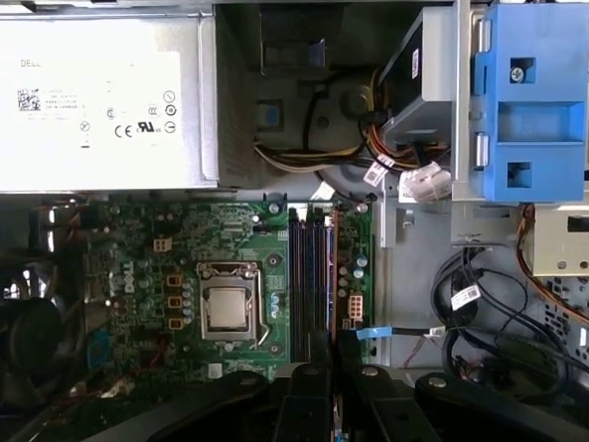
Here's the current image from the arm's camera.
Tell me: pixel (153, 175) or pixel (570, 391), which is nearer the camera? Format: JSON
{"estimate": "pixel (153, 175)"}
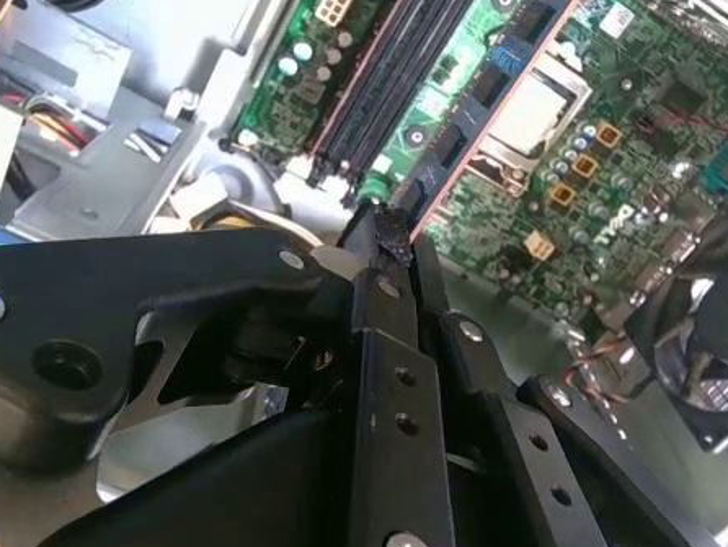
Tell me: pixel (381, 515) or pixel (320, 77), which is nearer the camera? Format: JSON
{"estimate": "pixel (381, 515)"}
